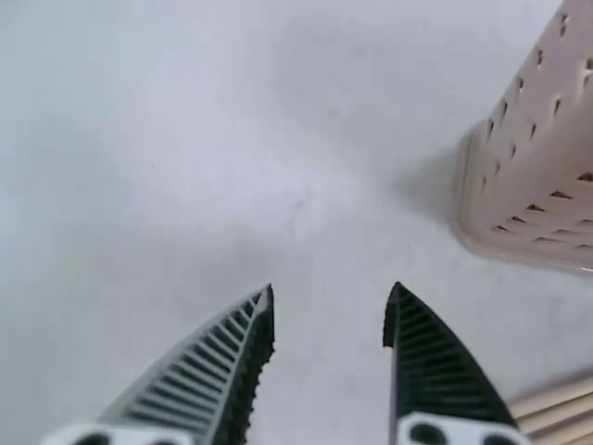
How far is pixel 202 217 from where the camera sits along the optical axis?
216 millimetres

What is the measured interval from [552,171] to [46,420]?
0.238 metres

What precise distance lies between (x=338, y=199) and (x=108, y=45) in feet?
0.545

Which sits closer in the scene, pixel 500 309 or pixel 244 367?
pixel 244 367

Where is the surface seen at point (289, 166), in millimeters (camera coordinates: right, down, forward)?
(-4, -30, 216)

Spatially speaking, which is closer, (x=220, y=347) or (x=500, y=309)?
(x=220, y=347)

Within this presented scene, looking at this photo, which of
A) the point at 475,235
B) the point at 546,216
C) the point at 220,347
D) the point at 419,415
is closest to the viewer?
the point at 419,415

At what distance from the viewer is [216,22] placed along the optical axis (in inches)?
9.50

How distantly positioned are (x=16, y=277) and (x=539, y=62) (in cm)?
25.6

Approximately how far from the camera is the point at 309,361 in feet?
0.633

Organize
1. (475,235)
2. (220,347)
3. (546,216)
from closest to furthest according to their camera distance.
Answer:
(220,347), (546,216), (475,235)

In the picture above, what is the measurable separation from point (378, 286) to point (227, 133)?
11.2 centimetres

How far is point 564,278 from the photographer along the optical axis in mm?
188

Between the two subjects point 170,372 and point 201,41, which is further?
point 201,41

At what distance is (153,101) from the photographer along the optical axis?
0.772 ft

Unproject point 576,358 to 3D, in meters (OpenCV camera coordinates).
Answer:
(0.120, 0.058, 0.180)

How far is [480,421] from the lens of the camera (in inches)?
3.02

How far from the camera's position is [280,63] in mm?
230

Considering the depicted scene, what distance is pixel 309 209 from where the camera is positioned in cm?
20.9

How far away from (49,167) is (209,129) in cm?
9.3

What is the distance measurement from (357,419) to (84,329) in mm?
140

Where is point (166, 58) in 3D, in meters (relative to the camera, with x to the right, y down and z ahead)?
(-0.075, -0.094, 0.240)

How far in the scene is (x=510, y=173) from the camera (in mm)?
145
